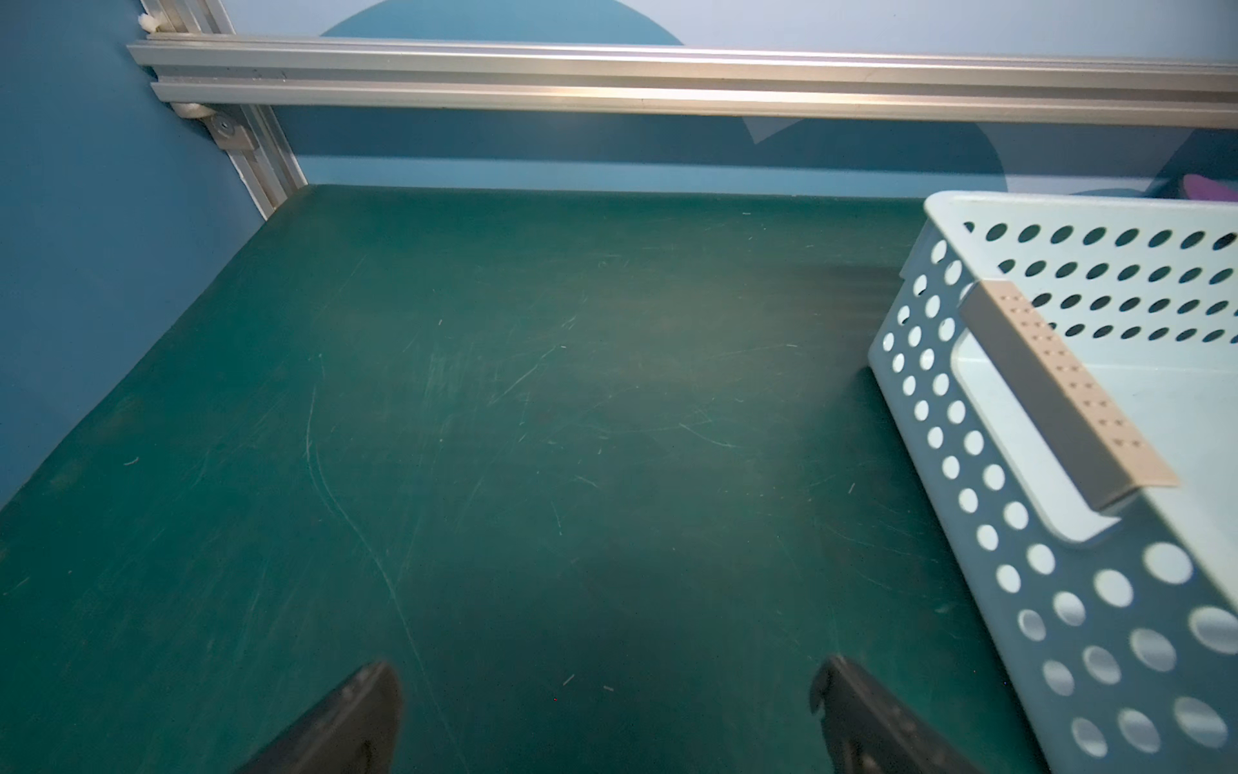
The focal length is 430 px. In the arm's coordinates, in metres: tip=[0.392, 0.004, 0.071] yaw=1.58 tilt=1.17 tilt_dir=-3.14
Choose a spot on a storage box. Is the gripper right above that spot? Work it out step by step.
Storage box: pixel (1004, 535)
Going straight down, the gripper lands at: (610, 702)
Gap right in the image ≈ 0.132 m
Gap up in the image ≈ 0.041 m
Image right, in the arm's axes = (cos(yaw), sin(yaw)) = (cos(1.58), sin(1.58)) = (-0.009, 1.000)
Image up, in the arm's axes = (-sin(yaw), cos(yaw)) = (-1.000, -0.009)
Move = gap right × image right + gap up × image up = 0.132 × (-0.009, 1.000) + 0.041 × (-1.000, -0.009) = (-0.042, 0.132) m
Goal = tip + move = (0.392, 0.004) + (-0.042, 0.132) = (0.350, 0.136) m
Distance to move = √((-0.042)² + 0.132²) = 0.139 m
Lined up (within 0.02 m)? 0.139 ≥ 0.02, so no
